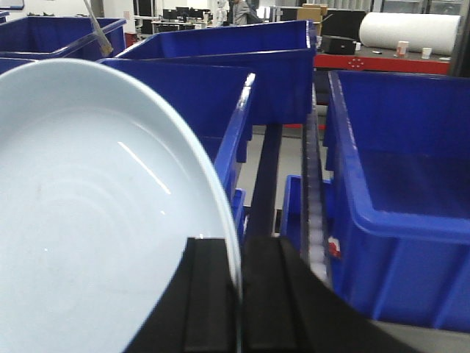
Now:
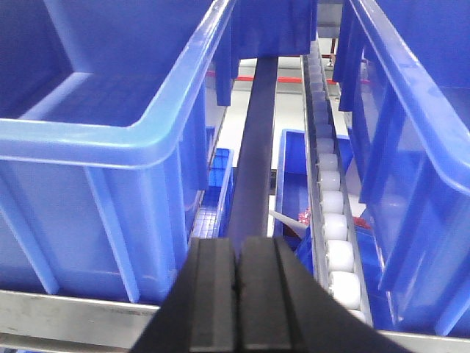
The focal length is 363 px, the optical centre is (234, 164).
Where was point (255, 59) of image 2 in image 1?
[265, 125]
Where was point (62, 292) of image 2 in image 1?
hidden
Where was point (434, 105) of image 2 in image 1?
[357, 183]
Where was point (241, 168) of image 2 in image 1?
[253, 211]
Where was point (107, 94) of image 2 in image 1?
hidden
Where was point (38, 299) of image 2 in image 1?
hidden
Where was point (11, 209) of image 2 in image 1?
hidden
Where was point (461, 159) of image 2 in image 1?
[360, 213]
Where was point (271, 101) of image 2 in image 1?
[275, 160]
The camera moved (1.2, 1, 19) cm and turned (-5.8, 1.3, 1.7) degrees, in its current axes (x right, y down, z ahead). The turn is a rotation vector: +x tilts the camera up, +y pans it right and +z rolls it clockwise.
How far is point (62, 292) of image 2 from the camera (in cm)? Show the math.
In image 1: hidden, so can't triangulate
Depth by eye: about 28.9 cm
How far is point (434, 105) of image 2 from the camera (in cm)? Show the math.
In image 1: (357, 183)
Lens distortion: small
Corrected for the turn = (357, 183) rotated by (5.8, -1.3, -1.7) degrees = (348, 143)
Shift in x = 348 - 434 = -86 px
Pixels from centre = 348 - 234 = 114 px
Depth = (focal length * move right - pixels from centre * move ahead) / shift = (363 * 1.2 - 114 * 19) / (-86) = (435.6 - 2166) / (-86) = -1730.4 / (-86) = 20.1 cm
